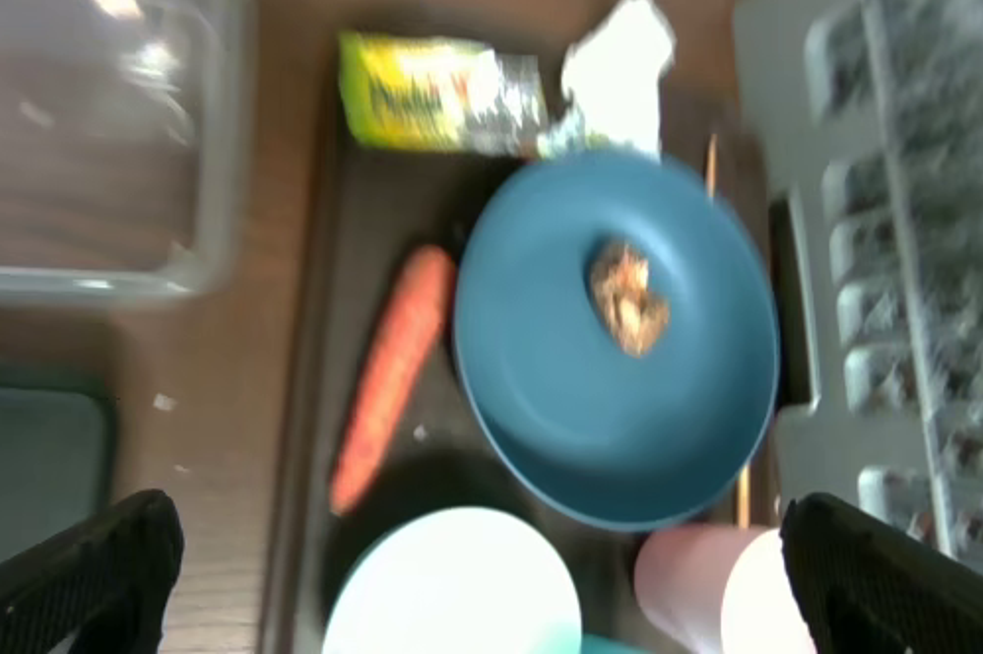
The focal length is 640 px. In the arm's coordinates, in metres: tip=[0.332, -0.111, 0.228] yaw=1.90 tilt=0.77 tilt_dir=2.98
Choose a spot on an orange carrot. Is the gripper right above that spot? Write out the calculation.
Orange carrot: at (418, 306)
Going straight down, the gripper lands at: (278, 459)
Error right in the picture: about 0.058 m
Error up in the picture: about 0.073 m
Picture right, in the arm's axes = (cos(yaw), sin(yaw)) = (cos(1.90), sin(1.90)) = (-0.323, 0.946)
Picture up, in the arm's axes = (-sin(yaw), cos(yaw)) = (-0.946, -0.323)
Move = error right * picture right + error up * picture up = 0.058 * (-0.323, 0.946) + 0.073 * (-0.946, -0.323) = (-0.088, 0.031) m
New position = tip + move = (0.332, -0.111) + (-0.088, 0.031) = (0.244, -0.080) m
Distance to move = sqrt((-0.088)^2 + 0.031^2) = 0.093 m
Lined up (within 0.02 m)? 0.093 >= 0.02, so no
